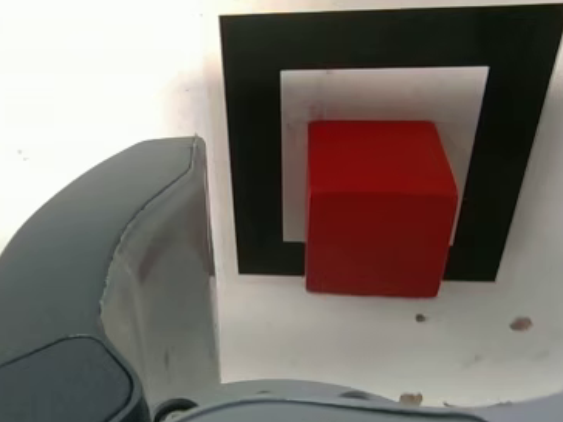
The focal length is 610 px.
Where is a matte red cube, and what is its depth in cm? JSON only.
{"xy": [382, 190], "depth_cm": 16.6}
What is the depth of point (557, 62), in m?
0.174
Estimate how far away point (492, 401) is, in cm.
26.9
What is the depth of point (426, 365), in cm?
26.1
